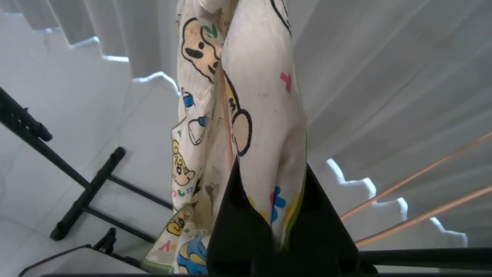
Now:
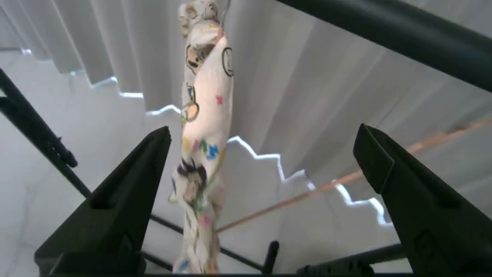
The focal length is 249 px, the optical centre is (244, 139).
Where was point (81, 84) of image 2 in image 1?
[57, 43]
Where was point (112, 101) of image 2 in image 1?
[93, 65]
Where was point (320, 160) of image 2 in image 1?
[317, 138]
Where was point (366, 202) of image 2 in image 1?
[360, 182]
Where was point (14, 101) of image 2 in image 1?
out of view
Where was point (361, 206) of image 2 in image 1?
[355, 186]
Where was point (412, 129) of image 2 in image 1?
[420, 112]
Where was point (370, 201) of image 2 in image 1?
[364, 181]
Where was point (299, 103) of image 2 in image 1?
[301, 77]
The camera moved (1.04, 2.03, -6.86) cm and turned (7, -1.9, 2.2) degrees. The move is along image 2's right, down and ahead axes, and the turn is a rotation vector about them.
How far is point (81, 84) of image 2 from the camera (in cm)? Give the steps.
In image 1: (57, 43)
Lens distortion: small
Without the rotation = (57, 43) rotated by (-7, 1.9, -2.2) degrees = (73, 85)
Parallax in x = 73 - 81 = -8 px, too small to triangulate
Estimated depth: about 134.4 cm
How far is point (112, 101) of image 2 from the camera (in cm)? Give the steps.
In image 1: (93, 65)
Lens distortion: small
Without the rotation = (93, 65) rotated by (-7, 1.9, -2.2) degrees = (106, 104)
Parallax in x = 106 - 112 = -6 px, too small to triangulate
Estimated depth: about 133.0 cm
